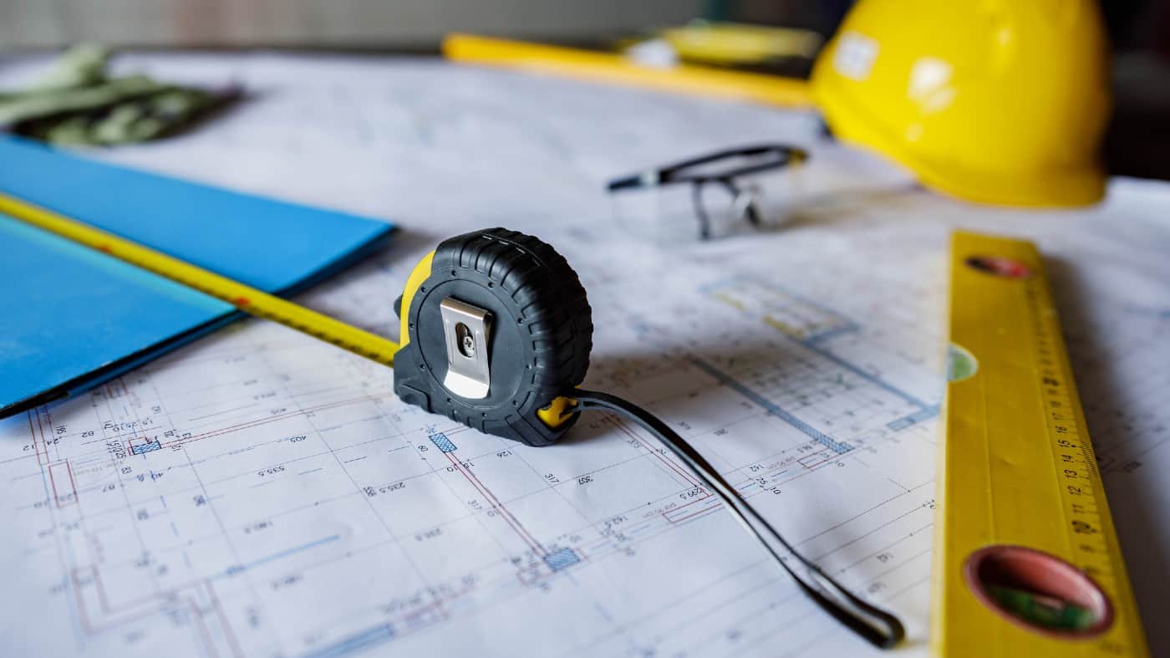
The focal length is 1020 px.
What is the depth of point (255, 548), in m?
0.35
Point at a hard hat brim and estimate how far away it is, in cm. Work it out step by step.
Position in the image: (958, 177)
Endpoints: (825, 120), (1099, 201)
Size in the image = √((1099 − 825)² + (201 − 120)²) = 286 px
Actual size ≈ 20.5 cm
Distance from the camera = focal length × actual size / size in the image = 1020 × 20.5 / 286 = 73.1 cm
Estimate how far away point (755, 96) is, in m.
1.00
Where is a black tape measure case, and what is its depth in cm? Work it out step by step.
Position in the image: (495, 334)
Endpoints: (481, 231), (506, 437)
Size in the image = √((506 − 481)² + (437 − 231)²) = 208 px
Actual size ≈ 7.9 cm
Distance from the camera = focal length × actual size / size in the image = 1020 × 7.9 / 208 = 38.7 cm
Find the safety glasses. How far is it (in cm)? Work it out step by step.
Position in the image: (711, 193)
Endpoints: (616, 210), (796, 177)
Size in the image = √((796 − 616)² + (210 − 177)²) = 183 px
Actual size ≈ 12.5 cm
Distance from the camera = focal length × actual size / size in the image = 1020 × 12.5 / 183 = 69.7 cm
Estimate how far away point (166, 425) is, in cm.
41.2
